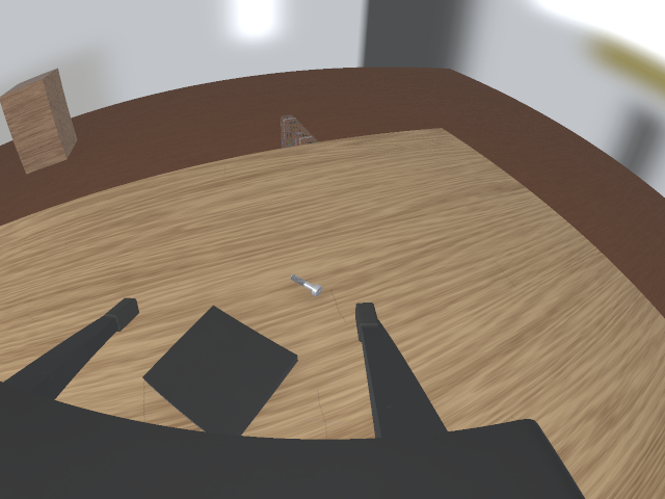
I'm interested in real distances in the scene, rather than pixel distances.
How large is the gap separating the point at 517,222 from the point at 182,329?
1.181 feet

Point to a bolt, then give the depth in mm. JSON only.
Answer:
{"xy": [308, 285], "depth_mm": 267}

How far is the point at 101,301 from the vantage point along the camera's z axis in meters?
0.248

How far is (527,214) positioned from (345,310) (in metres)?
0.267

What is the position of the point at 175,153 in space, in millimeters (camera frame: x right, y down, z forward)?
(-1219, -744, 2385)

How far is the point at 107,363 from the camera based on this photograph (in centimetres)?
20.7

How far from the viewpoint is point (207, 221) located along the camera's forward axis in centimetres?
33.1

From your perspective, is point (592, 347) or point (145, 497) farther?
point (592, 347)

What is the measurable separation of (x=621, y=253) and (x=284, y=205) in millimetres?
2469

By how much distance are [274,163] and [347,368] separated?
11.30 inches

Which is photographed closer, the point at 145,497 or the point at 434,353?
the point at 145,497

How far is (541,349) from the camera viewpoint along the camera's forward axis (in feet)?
0.762

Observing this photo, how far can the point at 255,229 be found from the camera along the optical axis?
0.325 meters

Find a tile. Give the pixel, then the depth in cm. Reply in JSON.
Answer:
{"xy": [220, 373], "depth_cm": 20.5}

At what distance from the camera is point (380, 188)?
387mm

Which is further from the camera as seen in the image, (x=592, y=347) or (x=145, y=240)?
(x=145, y=240)

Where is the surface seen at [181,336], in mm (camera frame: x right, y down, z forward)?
(-113, 65, 232)

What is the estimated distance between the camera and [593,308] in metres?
0.263

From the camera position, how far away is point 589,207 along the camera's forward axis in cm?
213.6
